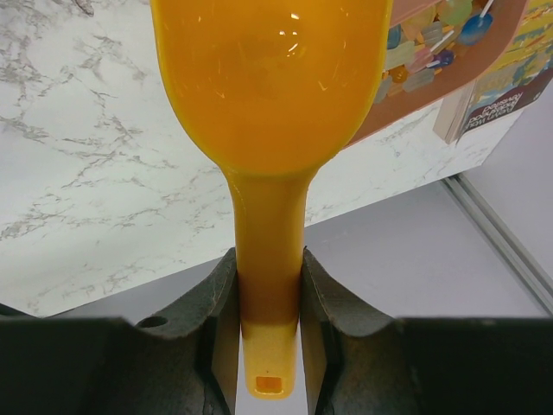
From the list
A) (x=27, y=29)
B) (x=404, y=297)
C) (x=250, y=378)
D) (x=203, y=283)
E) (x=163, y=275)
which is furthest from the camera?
(x=404, y=297)

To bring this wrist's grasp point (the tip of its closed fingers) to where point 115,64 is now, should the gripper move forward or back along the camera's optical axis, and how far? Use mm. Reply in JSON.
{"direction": "forward", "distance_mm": 64}

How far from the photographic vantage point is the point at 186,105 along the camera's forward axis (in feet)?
0.299

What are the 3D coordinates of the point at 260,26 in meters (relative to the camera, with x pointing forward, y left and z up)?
(0.082, 0.004, 0.044)

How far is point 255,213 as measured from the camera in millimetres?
106

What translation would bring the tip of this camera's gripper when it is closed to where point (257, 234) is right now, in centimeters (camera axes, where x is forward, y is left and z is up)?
(-4.0, 0.4, 1.2)

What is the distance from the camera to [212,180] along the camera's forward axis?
1.120ft

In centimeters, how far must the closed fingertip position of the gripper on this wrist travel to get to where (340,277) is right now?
41.2

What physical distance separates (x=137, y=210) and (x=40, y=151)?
0.109 meters

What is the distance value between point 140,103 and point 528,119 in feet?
1.651

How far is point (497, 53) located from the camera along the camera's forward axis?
0.902ft

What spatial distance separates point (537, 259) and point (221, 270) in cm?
59.3

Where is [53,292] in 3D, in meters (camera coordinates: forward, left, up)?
(0.402, 0.267, -0.101)

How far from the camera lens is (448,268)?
0.541 metres

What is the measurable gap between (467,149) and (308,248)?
11.19 inches

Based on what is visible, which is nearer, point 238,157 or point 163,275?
point 238,157

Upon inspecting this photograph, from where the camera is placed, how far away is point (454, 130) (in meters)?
0.382

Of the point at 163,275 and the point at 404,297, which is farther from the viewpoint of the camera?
the point at 404,297

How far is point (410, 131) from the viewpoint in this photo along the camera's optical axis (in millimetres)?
403

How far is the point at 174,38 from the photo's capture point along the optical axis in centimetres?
8.5

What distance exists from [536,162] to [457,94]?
22.3 cm

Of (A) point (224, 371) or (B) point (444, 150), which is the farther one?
(B) point (444, 150)

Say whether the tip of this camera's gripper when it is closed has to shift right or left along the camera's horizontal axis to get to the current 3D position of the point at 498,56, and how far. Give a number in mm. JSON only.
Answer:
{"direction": "right", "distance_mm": 186}

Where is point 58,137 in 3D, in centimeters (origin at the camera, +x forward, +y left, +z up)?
(23.9, 15.5, 5.1)

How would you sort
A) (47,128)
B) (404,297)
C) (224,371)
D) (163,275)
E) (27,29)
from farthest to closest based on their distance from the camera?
(404,297), (163,275), (47,128), (27,29), (224,371)

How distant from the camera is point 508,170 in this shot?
519 millimetres

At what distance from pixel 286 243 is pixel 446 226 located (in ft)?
1.816
